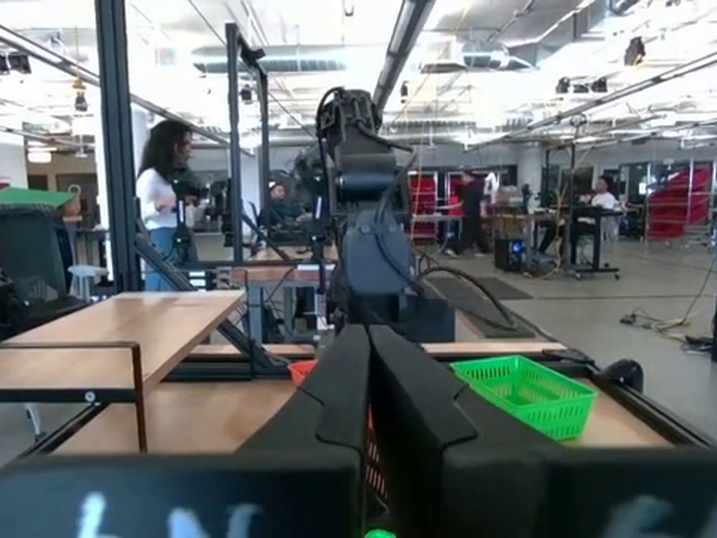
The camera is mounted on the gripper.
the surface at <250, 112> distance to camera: 3.8 m
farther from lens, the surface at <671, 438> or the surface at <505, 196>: the surface at <505, 196>
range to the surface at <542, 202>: 5.8 m
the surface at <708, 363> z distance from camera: 3.5 m
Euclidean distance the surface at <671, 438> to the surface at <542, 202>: 5.6 m
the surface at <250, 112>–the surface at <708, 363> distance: 3.9 m
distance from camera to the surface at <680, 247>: 6.1 m
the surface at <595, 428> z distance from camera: 0.6 m
